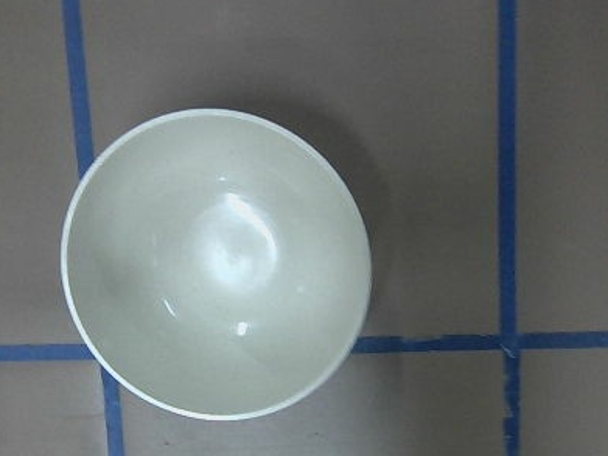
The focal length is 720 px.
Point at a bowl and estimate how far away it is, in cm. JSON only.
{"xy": [215, 245], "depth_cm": 42.1}
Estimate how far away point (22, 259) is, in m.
0.42
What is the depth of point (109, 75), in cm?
40.7
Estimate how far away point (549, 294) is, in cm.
42.7
